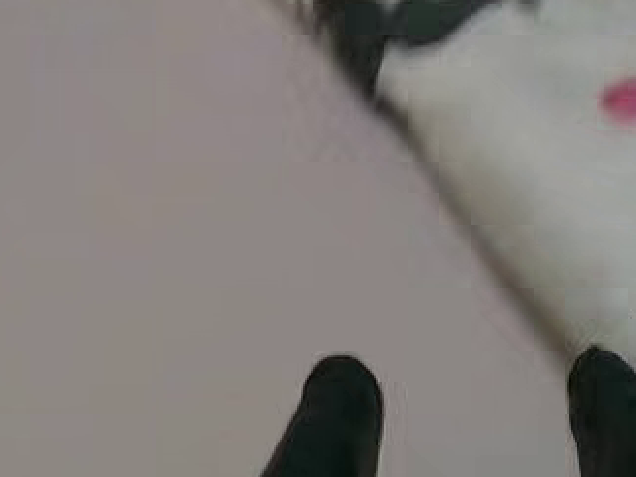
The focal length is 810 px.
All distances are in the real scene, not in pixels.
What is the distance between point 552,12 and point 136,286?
0.876ft

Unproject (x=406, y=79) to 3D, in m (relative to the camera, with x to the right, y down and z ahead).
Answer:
(0.046, -0.082, 0.414)

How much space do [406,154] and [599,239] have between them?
0.538 feet

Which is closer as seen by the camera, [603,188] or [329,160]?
[603,188]

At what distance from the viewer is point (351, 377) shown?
9.7 centimetres

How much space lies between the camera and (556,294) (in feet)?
0.981

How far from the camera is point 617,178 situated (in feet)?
0.989

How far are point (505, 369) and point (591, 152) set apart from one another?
0.095 m

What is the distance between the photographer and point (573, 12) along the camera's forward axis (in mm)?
441

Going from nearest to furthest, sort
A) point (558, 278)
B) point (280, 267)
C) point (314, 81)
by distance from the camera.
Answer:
point (558, 278), point (280, 267), point (314, 81)

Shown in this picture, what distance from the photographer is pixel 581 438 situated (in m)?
0.093

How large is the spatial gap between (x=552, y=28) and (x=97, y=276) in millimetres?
262

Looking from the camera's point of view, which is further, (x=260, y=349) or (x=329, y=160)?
(x=329, y=160)

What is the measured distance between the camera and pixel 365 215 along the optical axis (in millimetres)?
393

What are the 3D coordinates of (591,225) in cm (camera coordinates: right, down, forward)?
(10.1, -0.5, 28.7)

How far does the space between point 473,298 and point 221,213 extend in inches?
5.60

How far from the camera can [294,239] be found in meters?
0.387

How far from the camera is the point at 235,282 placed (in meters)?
0.368

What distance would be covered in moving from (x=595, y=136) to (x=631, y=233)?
0.213ft

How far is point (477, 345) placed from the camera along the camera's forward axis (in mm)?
314

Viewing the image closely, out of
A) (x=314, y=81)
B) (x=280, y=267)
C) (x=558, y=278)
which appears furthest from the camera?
(x=314, y=81)

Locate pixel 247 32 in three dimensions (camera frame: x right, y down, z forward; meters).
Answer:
(-0.050, -0.149, 0.596)
